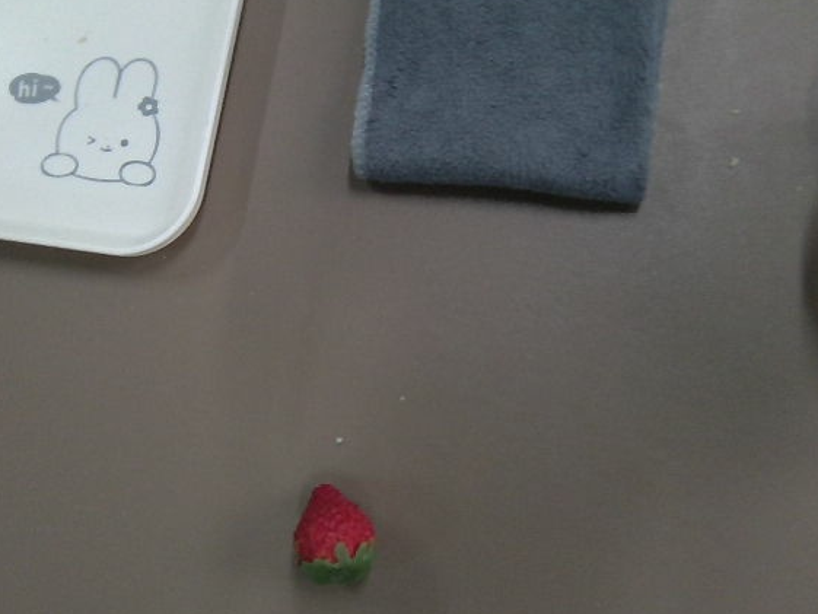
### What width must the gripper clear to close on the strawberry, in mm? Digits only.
30

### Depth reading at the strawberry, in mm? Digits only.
248

